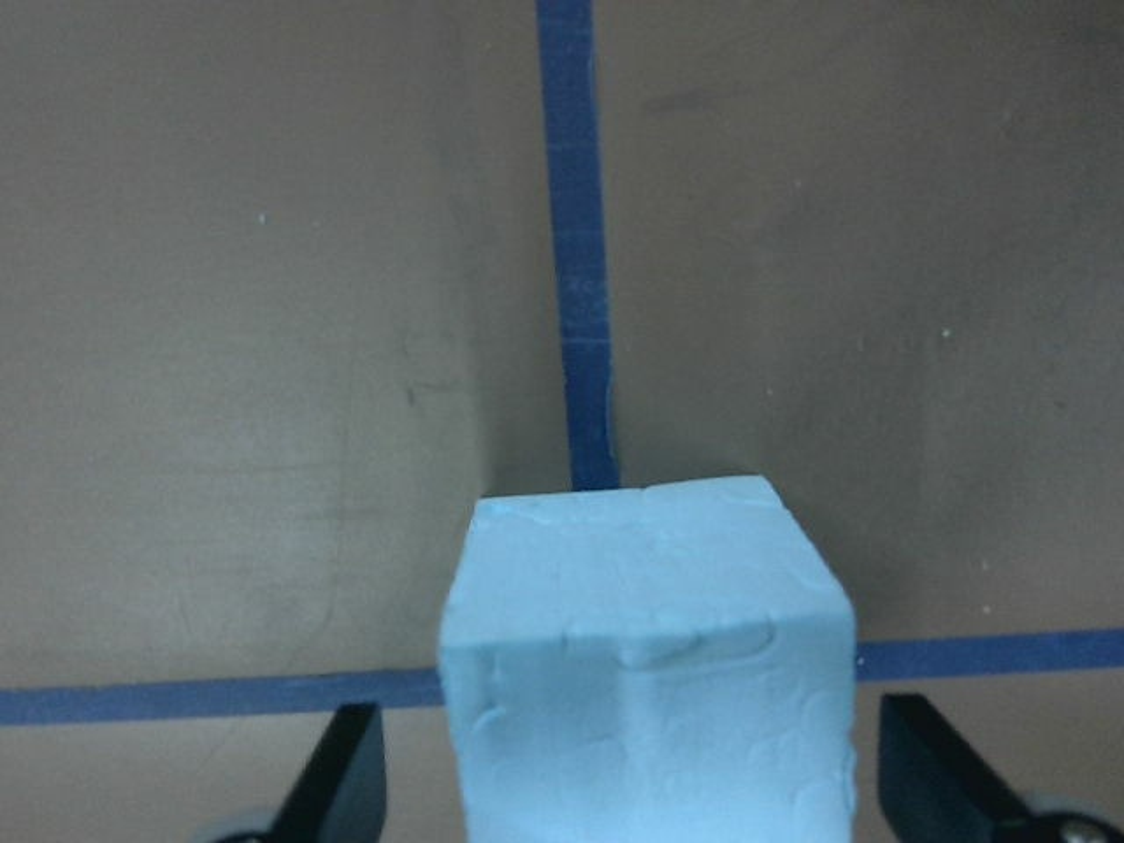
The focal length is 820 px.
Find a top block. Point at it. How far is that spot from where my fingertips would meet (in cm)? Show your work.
Where the fingertips would meet: pixel (625, 715), depth ≈ 16.0 cm
Top block: pixel (650, 641), depth ≈ 11.5 cm
Forward = object depth - fingertip depth = 11.5 - 16.0 = -4.5 cm
Right of the fingertips ≈ 0.0 cm
Down from the fingertips ≈ -2.7 cm
Total distance = sqrt(forward^2 + right^2 + down^2) = sqrt((-4.5)^2 + 0.0^2 + (-2.7)^2) = 5.2 cm
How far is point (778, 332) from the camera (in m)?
0.16
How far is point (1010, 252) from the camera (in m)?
0.16
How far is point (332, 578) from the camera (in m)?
0.18
